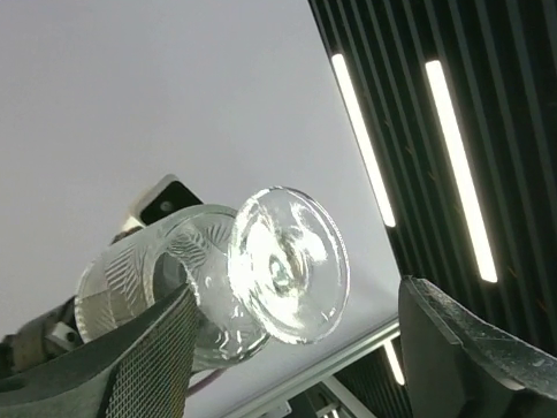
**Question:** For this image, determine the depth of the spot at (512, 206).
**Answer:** About 2.16 metres.

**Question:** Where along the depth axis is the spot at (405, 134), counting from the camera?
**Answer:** About 2.72 metres.

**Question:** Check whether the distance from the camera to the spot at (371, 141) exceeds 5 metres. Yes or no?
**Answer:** No.

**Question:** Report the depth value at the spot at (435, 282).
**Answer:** About 3.01 metres.

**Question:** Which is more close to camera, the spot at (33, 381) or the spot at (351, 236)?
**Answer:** The spot at (33, 381).

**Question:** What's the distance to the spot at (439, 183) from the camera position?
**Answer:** About 2.59 metres.

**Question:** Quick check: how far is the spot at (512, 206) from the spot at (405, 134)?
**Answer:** About 0.77 metres.

